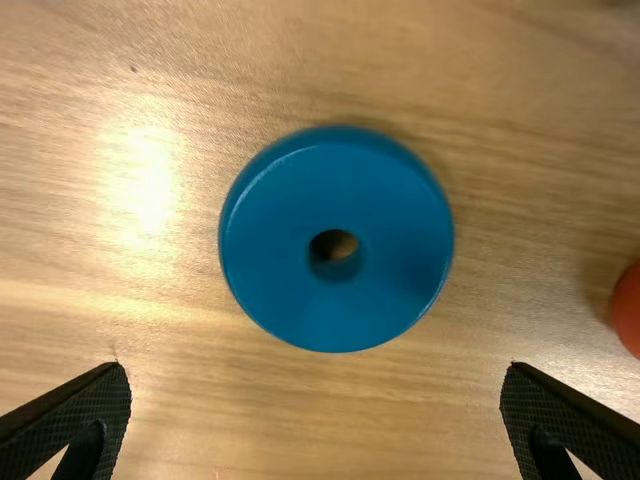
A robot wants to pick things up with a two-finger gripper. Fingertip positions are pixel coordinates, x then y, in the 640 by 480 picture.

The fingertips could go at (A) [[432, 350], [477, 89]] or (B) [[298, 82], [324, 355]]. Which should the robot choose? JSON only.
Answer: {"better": "B", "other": "slips"}

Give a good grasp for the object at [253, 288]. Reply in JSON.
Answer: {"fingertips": [[195, 242], [477, 227]]}

